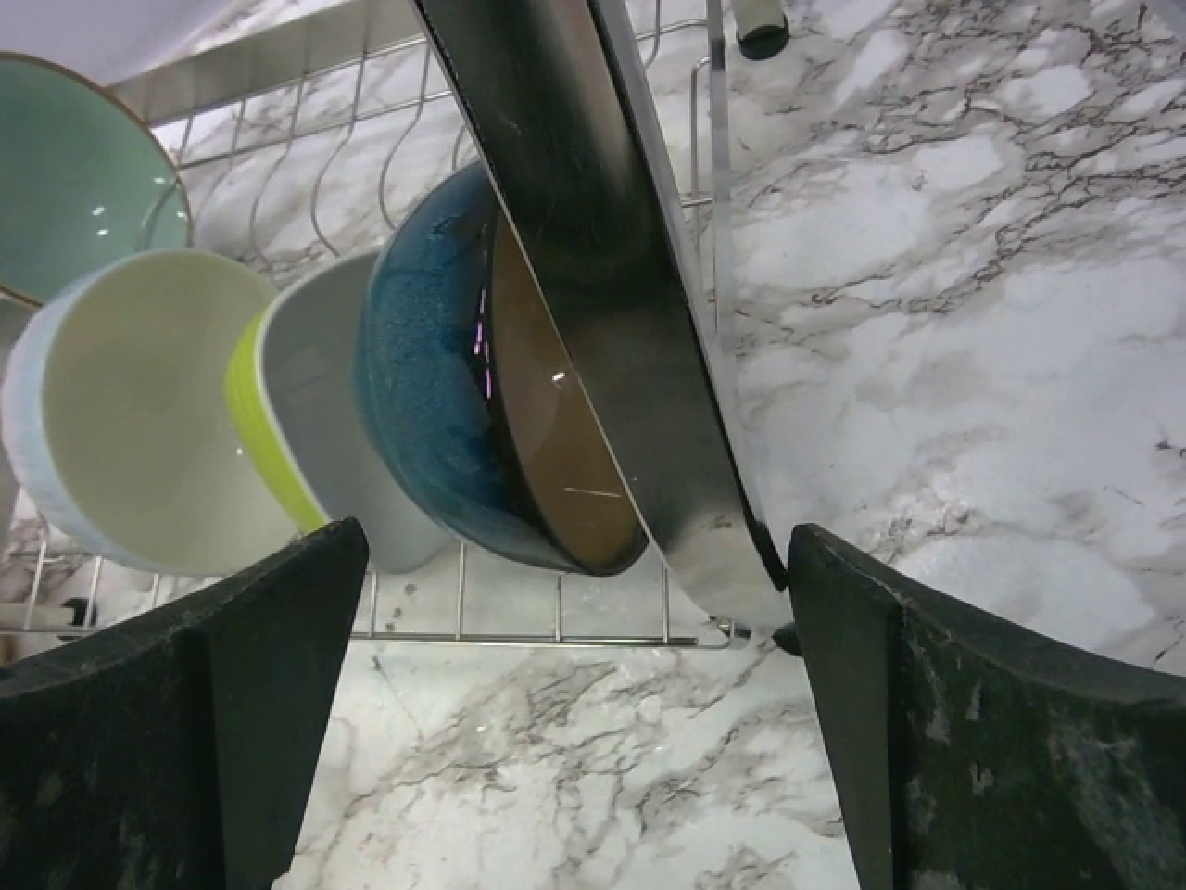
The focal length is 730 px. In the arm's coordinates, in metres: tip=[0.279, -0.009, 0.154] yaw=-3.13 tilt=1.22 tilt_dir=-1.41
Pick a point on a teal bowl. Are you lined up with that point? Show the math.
Teal bowl: pixel (93, 193)
Spot straight below the gripper: (725, 610)
Gap right in the image ~ -0.279 m
Gap up in the image ~ 0.204 m
Image right, in the arm's axes = (cos(yaw), sin(yaw)) = (cos(-3.13), sin(-3.13)) = (-1.000, -0.012)
Image up, in the arm's axes = (-sin(yaw), cos(yaw)) = (0.012, -1.000)
Move = gap right * image right + gap up * image up = -0.279 * (-1.000, -0.012) + 0.204 * (0.012, -1.000) = (0.281, -0.201) m
Target = tip + move = (0.279, -0.009) + (0.281, -0.201) = (0.560, -0.210) m
Distance to move = sqrt(0.281**2 + (-0.201)**2) = 0.345 m
Lined up (within 0.02 m)? 0.345 >= 0.02, so no
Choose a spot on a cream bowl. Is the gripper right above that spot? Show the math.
Cream bowl: pixel (121, 444)
Spot straight below the gripper: (725, 610)
Gap right in the image ~ -0.171 m
Gap up in the image ~ 0.051 m
Image right, in the arm's axes = (cos(yaw), sin(yaw)) = (cos(-3.13), sin(-3.13)) = (-1.000, -0.012)
Image up, in the arm's axes = (-sin(yaw), cos(yaw)) = (0.012, -1.000)
Move = gap right * image right + gap up * image up = -0.171 * (-1.000, -0.012) + 0.051 * (0.012, -1.000) = (0.172, -0.049) m
Target = tip + move = (0.279, -0.009) + (0.172, -0.049) = (0.451, -0.058) m
Distance to move = sqrt(0.172**2 + (-0.049)**2) = 0.179 m
Lined up (within 0.02 m)? 0.179 >= 0.02, so no
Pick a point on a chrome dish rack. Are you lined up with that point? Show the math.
Chrome dish rack: pixel (241, 143)
Spot straight below the gripper: (725, 610)
Gap right in the image ~ -0.284 m
Gap up in the image ~ 0.299 m
Image right, in the arm's axes = (cos(yaw), sin(yaw)) = (cos(-3.13), sin(-3.13)) = (-1.000, -0.012)
Image up, in the arm's axes = (-sin(yaw), cos(yaw)) = (0.012, -1.000)
Move = gap right * image right + gap up * image up = -0.284 * (-1.000, -0.012) + 0.299 * (0.012, -1.000) = (0.288, -0.296) m
Target = tip + move = (0.279, -0.009) + (0.288, -0.296) = (0.567, -0.305) m
Distance to move = sqrt(0.288**2 + (-0.296)**2) = 0.413 m
Lined up (within 0.02 m)? 0.413 >= 0.02, so no
